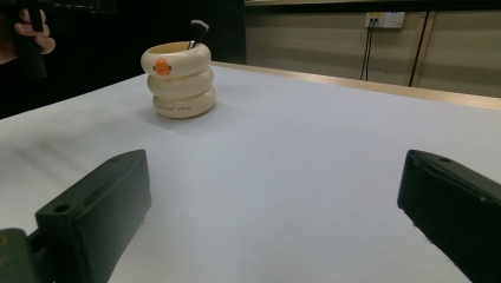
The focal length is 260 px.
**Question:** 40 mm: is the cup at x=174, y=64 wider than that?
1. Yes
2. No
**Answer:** 1.

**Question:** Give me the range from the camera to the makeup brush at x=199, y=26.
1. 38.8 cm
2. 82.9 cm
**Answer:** 1.

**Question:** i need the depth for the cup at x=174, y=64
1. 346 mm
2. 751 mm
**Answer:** 1.

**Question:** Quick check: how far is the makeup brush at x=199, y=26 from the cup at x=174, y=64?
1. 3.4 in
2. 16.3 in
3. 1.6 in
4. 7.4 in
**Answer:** 1.

